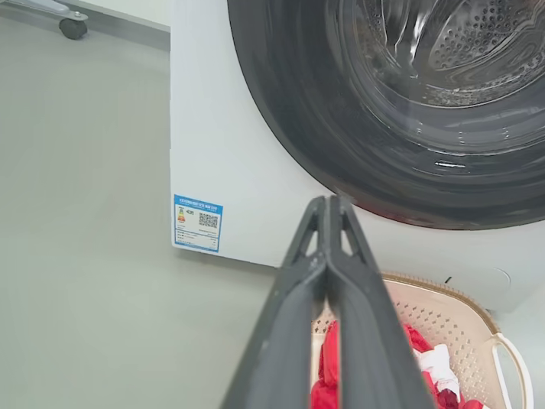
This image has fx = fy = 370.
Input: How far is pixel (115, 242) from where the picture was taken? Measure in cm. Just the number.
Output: 63.5
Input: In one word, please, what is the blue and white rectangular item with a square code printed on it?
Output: Sticker
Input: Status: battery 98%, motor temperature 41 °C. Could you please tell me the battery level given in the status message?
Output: The battery level is 98%.
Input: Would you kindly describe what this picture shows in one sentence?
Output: A grey gripper is held above a laundry basket with red and white fabric in it, next to a white front-loading washing machine on a pale floor.
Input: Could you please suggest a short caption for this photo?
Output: Gripper by a washing machine
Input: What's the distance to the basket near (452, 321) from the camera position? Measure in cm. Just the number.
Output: 48.1
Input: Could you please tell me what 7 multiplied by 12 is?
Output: 84
